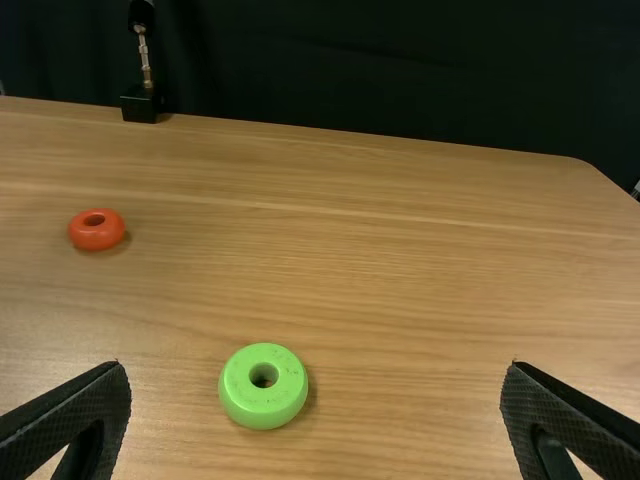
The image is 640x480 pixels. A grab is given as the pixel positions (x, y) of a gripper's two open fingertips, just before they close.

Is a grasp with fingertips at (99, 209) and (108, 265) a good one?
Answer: Yes

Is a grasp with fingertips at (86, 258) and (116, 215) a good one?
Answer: Yes

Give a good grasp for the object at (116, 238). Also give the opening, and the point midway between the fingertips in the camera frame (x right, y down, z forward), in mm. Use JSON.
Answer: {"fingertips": [[57, 244], [138, 227]], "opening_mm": 64, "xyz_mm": [-186, -5, 336]}

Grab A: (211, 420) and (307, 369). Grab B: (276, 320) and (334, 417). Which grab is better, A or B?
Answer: A

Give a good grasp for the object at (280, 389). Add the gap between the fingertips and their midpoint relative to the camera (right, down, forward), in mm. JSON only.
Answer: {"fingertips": [[201, 391], [323, 394]], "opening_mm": 74, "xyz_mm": [-31, 93, 237]}

